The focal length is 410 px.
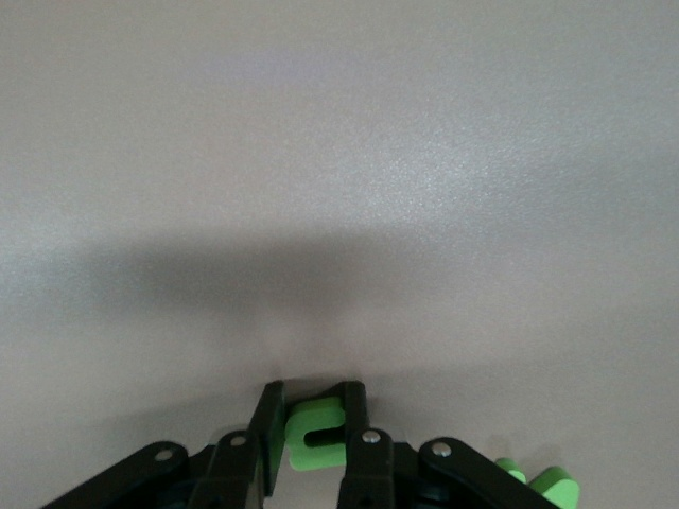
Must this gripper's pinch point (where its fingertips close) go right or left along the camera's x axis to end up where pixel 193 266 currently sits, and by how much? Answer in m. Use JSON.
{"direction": "left", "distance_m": 0.045}

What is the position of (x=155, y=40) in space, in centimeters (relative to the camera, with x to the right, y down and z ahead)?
(-6.8, -7.9, 14.9)

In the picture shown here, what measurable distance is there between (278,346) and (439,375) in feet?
0.205

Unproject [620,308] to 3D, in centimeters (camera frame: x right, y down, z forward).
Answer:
(10.6, 2.0, 15.6)

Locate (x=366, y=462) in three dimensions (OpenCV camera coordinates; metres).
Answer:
(0.006, 0.053, 0.105)

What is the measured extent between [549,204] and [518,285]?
33 millimetres

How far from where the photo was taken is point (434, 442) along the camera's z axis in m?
0.112

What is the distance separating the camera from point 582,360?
0.514ft

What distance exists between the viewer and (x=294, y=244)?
0.504 feet

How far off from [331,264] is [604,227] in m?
0.104

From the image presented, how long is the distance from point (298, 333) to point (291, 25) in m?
0.114

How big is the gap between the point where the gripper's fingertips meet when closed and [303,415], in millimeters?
19

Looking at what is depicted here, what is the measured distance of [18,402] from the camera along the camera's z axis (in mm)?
157

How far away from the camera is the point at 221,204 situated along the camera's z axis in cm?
15.3

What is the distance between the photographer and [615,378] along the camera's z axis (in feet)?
0.515

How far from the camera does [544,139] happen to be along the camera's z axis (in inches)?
5.97

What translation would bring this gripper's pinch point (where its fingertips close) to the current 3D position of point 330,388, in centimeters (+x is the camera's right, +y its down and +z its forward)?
(0.7, -0.9, -0.7)

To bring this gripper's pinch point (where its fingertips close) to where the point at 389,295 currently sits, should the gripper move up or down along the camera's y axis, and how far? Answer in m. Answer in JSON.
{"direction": "up", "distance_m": 0.045}

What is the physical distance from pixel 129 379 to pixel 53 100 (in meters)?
0.108

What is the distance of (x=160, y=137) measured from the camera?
0.151 m

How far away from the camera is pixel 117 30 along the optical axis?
5.86 inches

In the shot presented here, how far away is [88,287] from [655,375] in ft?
0.721
